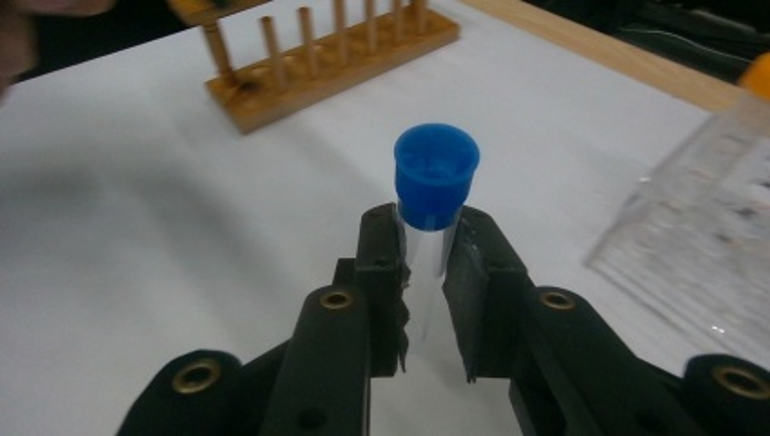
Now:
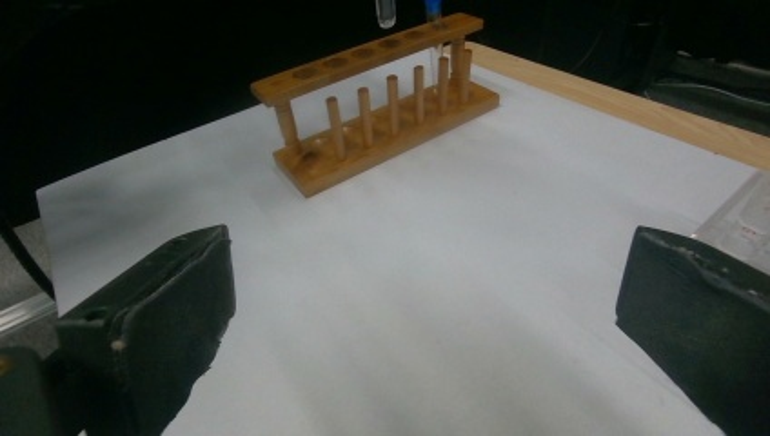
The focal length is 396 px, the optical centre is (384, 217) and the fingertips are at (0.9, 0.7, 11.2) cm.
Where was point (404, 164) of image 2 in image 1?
[354, 98]
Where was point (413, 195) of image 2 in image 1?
[361, 133]
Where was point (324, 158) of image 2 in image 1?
[262, 90]
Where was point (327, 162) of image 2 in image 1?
[266, 94]
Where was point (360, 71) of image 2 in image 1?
out of view
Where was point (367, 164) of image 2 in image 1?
[313, 97]
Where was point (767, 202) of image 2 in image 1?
[720, 144]
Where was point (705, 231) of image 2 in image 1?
[656, 175]
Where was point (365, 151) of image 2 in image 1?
[310, 83]
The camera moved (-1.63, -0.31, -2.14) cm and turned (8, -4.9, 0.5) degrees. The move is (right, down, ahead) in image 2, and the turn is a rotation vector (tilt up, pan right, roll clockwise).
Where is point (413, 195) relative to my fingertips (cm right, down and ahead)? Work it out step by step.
Same point in image 1: (361, 133)
Lens distortion: small
Corrected for the turn = (361, 133) rotated by (-8, 4.9, -0.5) degrees = (395, 190)
Disparity in x = 395 − 413 = -18 px
Pixels from centre = 395 − 384 = 11 px
Depth = (focal length × move right − pixels from centre × move ahead) / disparity = (396 × (-1.63) − 11 × (-2.14)) / (-18) = (-645.48 − (-23.54)) / (-18) = -621.94 / (-18) = 34.6 cm
Right of the camera = (x − centre x) × depth / focal length = (413 − 384) × 34.6 / 396 = 2.5 cm
Down from the camera = (y − centre y) × depth / focal length = (195 − 217) × 34.6 / 396 = -1.9 cm
From the fingertips = (right, down, depth) − fingertips = (2.5, -1.9, 34.6) − (0.9, 0.7, 11.2) = (1.6, -2.6, 23.4) cm
Between the fingers? no
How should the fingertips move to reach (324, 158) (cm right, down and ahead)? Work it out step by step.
Same point in image 1: (262, 90)
Lens distortion: small
Corrected for the turn = (262, 90) rotated by (-8, 4.9, -0.5) degrees = (301, 152)
Disparity in x = 301 − 324 = -23 px
Pixels from centre = 301 − 384 = -83 px
Depth = (focal length × move right − pixels from centre × move ahead) / disparity = (396 × (-1.63) − (-83) × (-2.14)) / (-23) = (-645.48 − 177.62) / (-23) = -823.1 / (-23) = 35.8 cm
Right of the camera = (x − centre x) × depth / focal length = (324 − 384) × 35.8 / 396 = -5.4 cm
Down from the camera = (y − centre y) × depth / focal length = (158 − 217) × 35.8 / 396 = -5.3 cm
From the fingertips = (right, down, depth) − fingertips = (-5.4, -5.3, 35.8) − (0.9, 0.7, 11.2) = (-6.3, -6.0, 24.6) cm
Between the fingers? no
